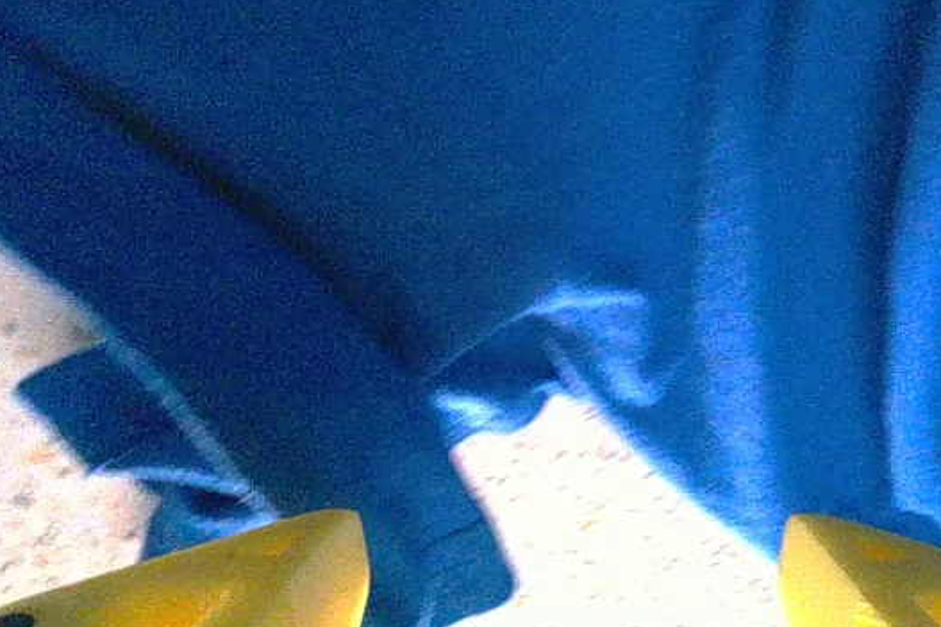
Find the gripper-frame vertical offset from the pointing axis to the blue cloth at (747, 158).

Go 1.2 inches up.

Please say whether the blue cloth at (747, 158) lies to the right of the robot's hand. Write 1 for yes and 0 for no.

1

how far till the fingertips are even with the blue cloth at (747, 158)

It's 3.2 inches.

